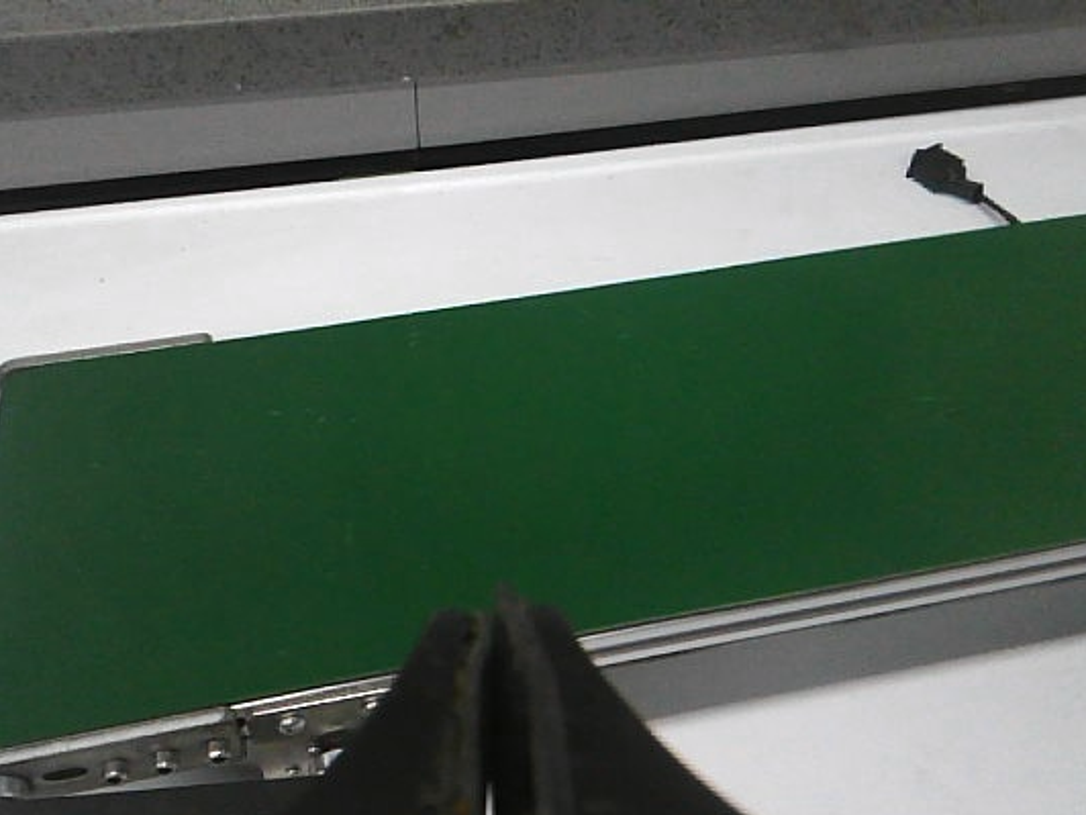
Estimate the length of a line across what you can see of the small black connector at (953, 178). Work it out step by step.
Actual size ≈ 5.9 cm
Opposite edges: (913, 154), (1011, 213)
Apparent size = √((1011 − 913)² + (213 − 154)²) = 114 px
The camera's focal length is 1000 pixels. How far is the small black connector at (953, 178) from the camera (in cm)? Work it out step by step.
Distance from the camera = focal length × actual size / apparent size = 1000 × 5.9 / 114 = 51.8 cm
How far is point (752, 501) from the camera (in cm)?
33.5
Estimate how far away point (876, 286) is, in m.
0.40
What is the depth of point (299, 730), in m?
0.30
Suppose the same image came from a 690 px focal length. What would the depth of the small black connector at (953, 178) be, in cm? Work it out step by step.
Distance from the camera = focal length × actual size / apparent size = 690 × 5.9 / 114 = 35.7 cm
